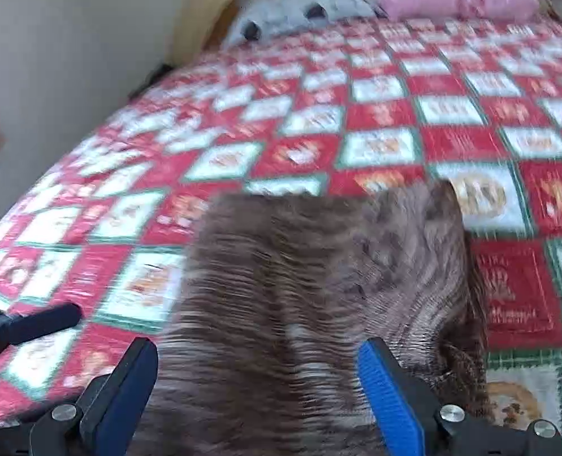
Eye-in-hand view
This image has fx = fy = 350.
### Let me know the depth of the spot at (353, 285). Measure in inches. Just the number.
7.8

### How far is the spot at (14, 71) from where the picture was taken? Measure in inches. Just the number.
44.8

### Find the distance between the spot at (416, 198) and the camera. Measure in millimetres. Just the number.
217

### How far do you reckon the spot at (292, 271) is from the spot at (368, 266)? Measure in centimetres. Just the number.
4.7

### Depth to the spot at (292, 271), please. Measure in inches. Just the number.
8.4

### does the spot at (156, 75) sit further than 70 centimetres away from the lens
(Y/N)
Y

